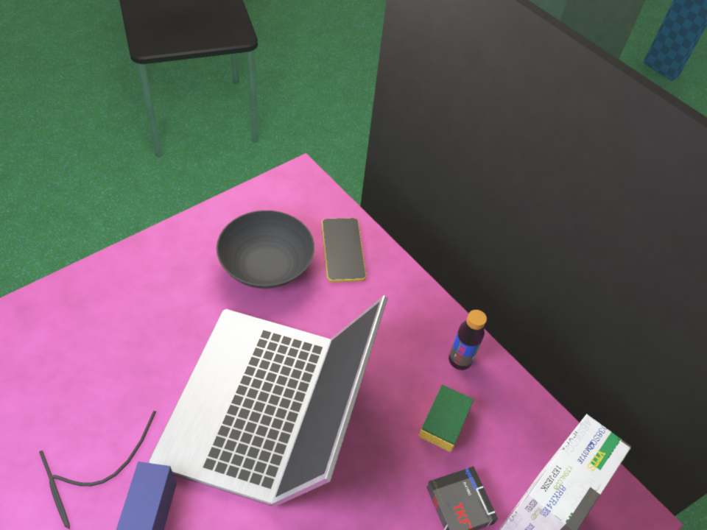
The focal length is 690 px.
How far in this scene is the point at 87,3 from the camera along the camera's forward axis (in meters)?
3.250

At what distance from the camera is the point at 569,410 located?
151.2cm

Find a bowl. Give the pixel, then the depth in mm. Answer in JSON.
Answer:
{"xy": [265, 249], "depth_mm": 1335}

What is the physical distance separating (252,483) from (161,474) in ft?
0.460

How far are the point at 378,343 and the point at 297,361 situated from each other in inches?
5.97

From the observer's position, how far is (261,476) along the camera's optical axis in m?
1.053

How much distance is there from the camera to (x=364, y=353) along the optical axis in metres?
1.006

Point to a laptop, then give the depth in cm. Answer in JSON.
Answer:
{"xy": [267, 406], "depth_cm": 112.4}

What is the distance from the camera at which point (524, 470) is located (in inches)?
43.50

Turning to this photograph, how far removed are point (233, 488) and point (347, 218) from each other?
58.6 centimetres

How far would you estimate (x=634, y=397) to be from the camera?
1.323 metres

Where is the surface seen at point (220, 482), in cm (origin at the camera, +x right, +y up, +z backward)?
(-20.2, -33.1, -104.3)

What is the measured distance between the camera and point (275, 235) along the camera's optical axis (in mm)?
1341

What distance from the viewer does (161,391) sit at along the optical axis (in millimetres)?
1140

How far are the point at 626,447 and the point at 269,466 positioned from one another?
0.521 meters

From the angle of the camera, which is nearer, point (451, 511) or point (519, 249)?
point (451, 511)

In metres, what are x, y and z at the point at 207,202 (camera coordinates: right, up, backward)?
(-0.299, 0.127, -1.402)

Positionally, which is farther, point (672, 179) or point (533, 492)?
point (672, 179)

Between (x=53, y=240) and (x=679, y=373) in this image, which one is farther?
(x=53, y=240)
